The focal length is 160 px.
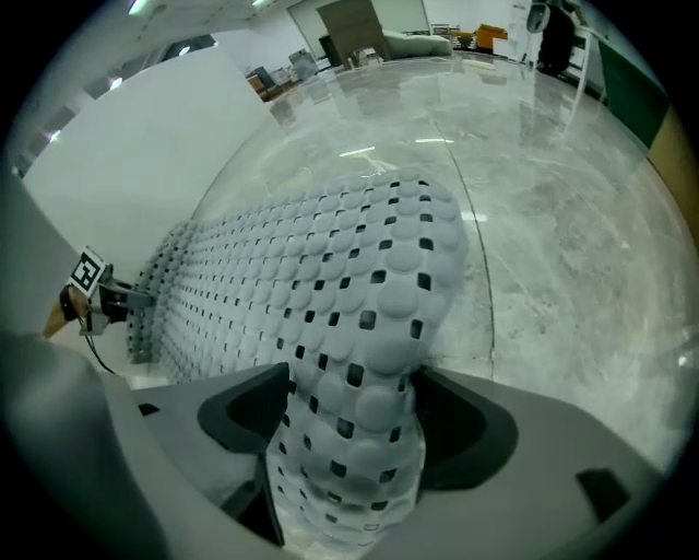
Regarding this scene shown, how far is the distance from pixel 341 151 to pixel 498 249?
24.6cm

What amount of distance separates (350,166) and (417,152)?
88 millimetres

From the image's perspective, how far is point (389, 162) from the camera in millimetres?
168

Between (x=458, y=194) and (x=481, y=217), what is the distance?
0.032m

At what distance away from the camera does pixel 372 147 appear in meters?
0.190

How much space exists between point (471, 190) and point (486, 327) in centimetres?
12.5

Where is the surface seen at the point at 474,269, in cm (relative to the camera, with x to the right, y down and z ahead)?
(9.4, -1.2, 10.3)

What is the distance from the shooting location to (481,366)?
82 mm

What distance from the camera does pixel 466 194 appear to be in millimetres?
123

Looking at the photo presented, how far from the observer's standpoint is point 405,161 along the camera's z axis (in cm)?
16.0

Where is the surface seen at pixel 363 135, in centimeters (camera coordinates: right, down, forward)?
(2.6, -24.6, 21.2)

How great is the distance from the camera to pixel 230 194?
0.324 meters

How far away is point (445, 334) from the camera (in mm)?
99

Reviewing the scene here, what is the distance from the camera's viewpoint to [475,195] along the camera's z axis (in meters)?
0.119

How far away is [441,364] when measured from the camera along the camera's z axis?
93mm

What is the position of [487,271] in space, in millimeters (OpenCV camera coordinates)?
(103, -11, 99)
